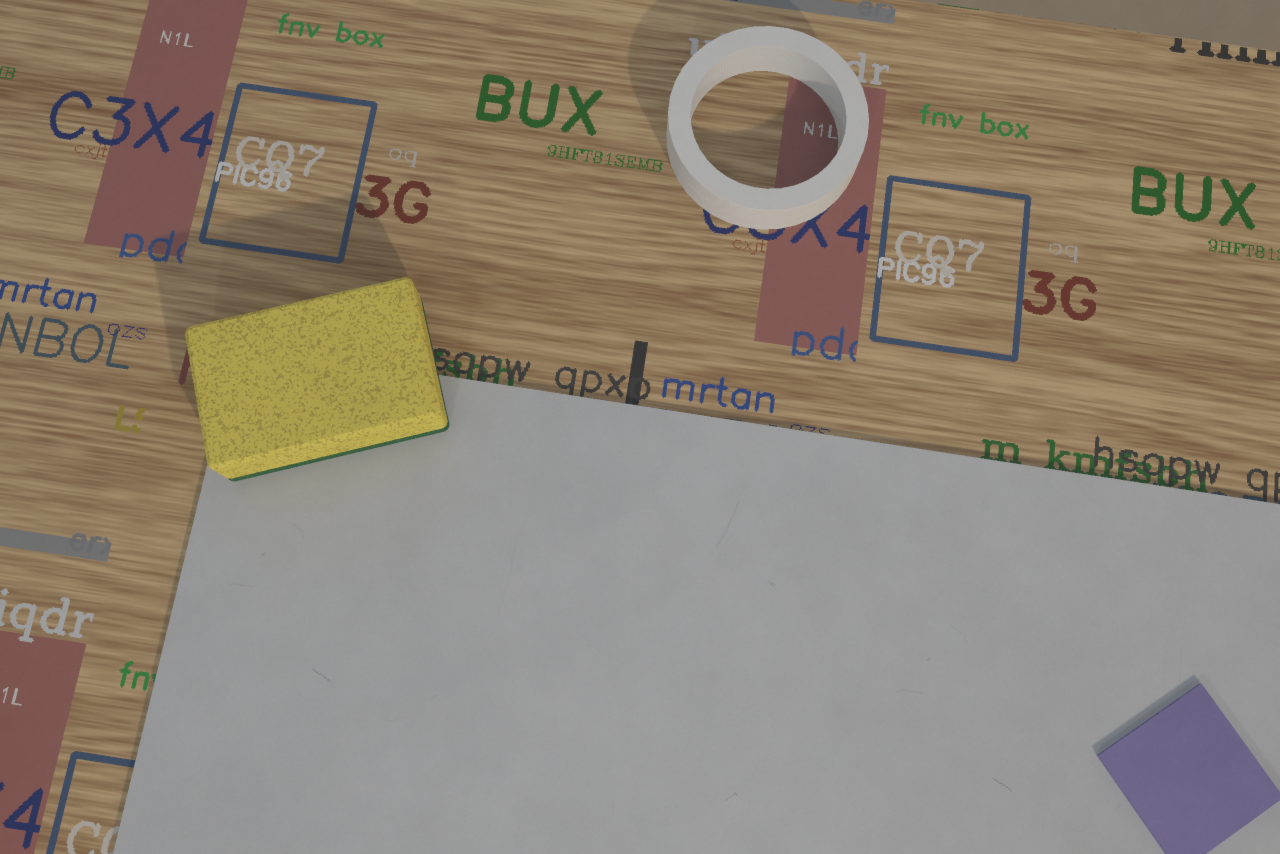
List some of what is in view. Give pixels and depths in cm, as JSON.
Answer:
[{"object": "sponge", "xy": [315, 380], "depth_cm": 55.5}]

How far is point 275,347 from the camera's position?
0.56 metres

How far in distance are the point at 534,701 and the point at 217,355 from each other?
8.35 inches

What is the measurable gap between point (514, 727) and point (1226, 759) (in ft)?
1.04

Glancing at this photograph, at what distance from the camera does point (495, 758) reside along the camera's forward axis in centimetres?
54.8

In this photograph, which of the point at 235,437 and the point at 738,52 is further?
the point at 738,52

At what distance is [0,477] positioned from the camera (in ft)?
1.90

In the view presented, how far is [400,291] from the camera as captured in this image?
0.57 m

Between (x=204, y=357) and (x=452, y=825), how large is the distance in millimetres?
237

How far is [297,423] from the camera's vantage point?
0.55 m

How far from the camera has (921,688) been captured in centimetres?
55.7

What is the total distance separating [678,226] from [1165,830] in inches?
13.99

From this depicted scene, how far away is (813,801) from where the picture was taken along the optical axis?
0.55 meters

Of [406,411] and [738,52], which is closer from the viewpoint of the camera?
[406,411]

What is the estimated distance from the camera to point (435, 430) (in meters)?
0.58

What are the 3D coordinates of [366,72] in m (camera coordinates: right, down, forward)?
(-0.139, -0.181, 0.628)

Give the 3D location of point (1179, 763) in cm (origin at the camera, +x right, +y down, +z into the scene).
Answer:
(24.0, 15.0, 54.8)
